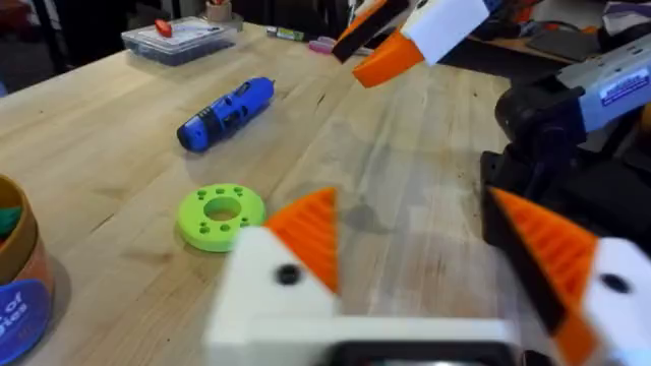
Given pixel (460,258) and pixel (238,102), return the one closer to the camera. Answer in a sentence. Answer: That's pixel (460,258).
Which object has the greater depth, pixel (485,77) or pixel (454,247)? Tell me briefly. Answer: Looks like pixel (485,77).
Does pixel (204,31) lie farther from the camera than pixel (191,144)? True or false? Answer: True
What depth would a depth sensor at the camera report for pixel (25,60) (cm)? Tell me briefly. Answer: Depth: 263.1 centimetres.
